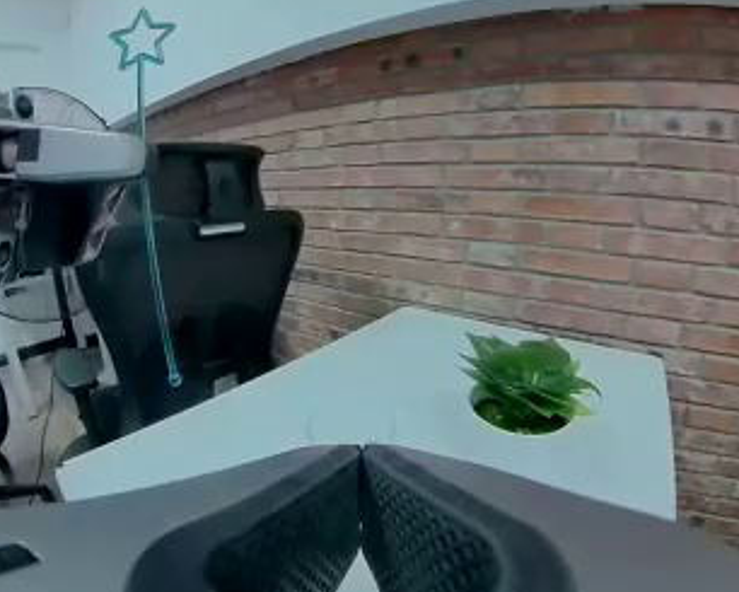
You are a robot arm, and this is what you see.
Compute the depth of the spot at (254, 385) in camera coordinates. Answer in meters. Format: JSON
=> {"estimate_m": 0.587}
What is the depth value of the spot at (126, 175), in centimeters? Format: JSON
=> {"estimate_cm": 18.2}
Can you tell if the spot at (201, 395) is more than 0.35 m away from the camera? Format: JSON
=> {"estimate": true}
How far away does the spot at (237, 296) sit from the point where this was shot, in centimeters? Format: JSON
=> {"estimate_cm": 82.9}
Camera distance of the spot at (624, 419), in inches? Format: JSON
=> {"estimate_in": 18.5}
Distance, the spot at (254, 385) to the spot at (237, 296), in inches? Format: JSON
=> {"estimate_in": 12.1}
